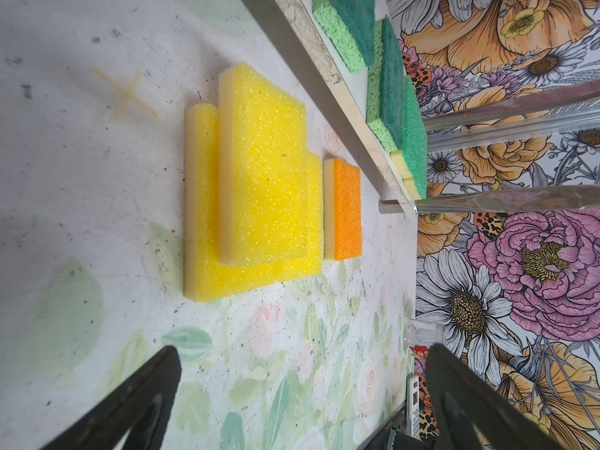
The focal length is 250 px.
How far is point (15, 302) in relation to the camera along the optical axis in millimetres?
106

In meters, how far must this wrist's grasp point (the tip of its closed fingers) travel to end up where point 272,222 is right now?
0.090

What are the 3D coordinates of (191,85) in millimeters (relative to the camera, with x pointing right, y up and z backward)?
(-73, 88, -169)

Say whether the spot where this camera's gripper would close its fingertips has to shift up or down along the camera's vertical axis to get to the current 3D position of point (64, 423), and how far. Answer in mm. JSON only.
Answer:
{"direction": "down", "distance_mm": 36}

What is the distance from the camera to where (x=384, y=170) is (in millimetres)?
329

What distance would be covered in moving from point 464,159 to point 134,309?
3.179 ft

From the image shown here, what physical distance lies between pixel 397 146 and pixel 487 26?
18.29 inches

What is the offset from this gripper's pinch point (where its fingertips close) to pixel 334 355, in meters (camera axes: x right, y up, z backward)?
(0.043, -0.107, -0.231)

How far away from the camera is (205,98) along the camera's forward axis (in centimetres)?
17.8

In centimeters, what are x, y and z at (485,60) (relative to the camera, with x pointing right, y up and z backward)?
(44.1, 36.5, -58.1)

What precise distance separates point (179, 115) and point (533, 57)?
78.2 centimetres

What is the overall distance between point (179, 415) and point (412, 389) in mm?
645

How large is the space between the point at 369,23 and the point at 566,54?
66.4cm

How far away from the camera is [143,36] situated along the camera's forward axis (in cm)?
14.5

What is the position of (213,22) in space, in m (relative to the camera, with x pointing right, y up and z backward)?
(-0.064, 0.141, -0.185)

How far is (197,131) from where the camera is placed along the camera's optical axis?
0.157 meters

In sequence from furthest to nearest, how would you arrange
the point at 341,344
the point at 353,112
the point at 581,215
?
1. the point at 581,215
2. the point at 341,344
3. the point at 353,112

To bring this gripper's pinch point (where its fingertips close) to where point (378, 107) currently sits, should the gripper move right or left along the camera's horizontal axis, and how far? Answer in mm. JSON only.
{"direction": "right", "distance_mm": 78}

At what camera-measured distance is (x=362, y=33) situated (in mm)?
193

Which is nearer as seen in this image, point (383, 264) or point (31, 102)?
point (31, 102)

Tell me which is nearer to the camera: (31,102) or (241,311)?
(31,102)

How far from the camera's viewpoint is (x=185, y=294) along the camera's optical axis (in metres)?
0.162

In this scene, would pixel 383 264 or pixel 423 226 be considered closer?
pixel 383 264

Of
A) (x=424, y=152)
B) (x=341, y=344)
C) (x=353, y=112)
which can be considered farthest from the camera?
(x=424, y=152)

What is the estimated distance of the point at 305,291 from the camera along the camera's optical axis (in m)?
0.278

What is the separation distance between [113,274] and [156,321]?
0.118ft

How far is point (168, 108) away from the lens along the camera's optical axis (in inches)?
6.19
